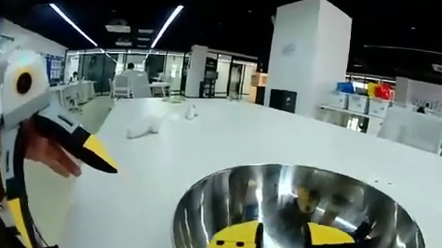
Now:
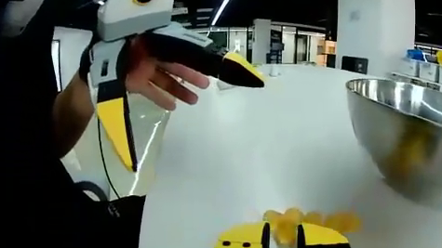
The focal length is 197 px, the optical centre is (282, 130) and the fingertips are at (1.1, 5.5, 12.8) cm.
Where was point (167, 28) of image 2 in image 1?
[48, 108]
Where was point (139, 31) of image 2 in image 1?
[27, 116]
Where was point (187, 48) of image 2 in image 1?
[61, 132]
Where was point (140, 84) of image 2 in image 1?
[39, 155]
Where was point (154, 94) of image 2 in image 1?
[52, 163]
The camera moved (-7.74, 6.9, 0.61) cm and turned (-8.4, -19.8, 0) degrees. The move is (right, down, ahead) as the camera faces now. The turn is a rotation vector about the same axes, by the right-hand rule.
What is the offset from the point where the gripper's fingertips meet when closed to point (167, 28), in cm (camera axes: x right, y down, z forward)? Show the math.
Match in image 1: (48, 108)
Lens distortion: too large to triangulate
Depth by eye ≈ 16.4 cm
Right of the camera ≈ -12.3 cm
Down from the camera ≈ -11.0 cm
Offset = (right, down, depth) - fingertips = (-12.3, -11.0, 16.4) - (1.1, 5.5, 12.8) = (-13.4, -16.5, 3.6) cm
Would closing now pinch that exact spot? no
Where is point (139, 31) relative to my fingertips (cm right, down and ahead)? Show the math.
Match in image 1: (27, 116)
Lens distortion: too large to triangulate
Depth by eye ≈ 13.3 cm
Right of the camera ≈ -13.7 cm
Down from the camera ≈ -9.5 cm
Offset = (right, down, depth) - fingertips = (-13.7, -9.5, 13.3) - (1.1, 5.5, 12.8) = (-14.8, -15.0, 0.5) cm
Would closing now pinch that exact spot? no
